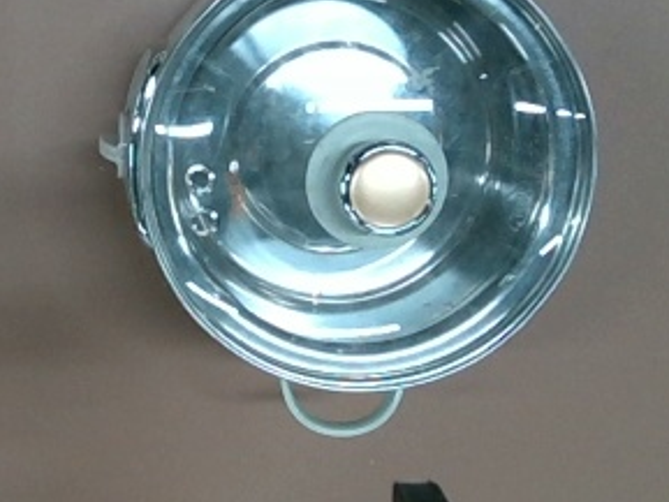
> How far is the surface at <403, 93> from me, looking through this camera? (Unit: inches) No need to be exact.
22 in
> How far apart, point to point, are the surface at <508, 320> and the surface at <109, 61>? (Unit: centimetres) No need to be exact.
29 cm
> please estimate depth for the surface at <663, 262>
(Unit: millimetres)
656 mm
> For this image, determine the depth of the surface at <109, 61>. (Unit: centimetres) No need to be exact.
56 cm
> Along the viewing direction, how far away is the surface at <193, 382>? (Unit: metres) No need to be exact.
0.62 m
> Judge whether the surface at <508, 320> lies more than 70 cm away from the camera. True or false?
false
